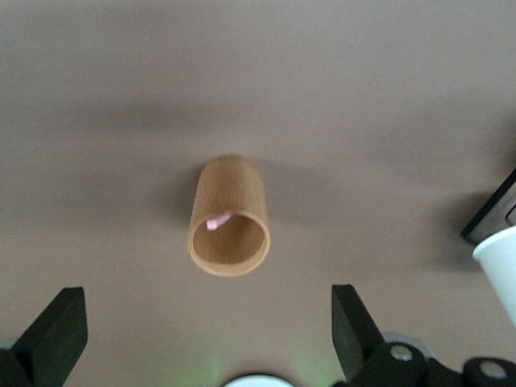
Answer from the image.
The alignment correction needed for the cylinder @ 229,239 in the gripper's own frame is 0.4 centimetres right and 9.4 centimetres down.
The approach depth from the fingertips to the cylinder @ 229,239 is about 31.1 centimetres.
